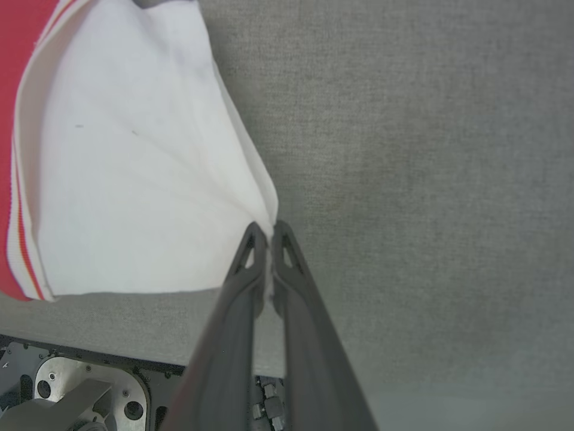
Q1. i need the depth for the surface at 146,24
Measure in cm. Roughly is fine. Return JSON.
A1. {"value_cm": 12}

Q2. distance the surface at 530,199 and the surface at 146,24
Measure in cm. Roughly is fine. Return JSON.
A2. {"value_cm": 19}

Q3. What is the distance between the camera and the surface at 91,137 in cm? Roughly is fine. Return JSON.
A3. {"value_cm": 14}

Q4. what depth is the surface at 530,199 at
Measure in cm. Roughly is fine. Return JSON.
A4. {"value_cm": 14}

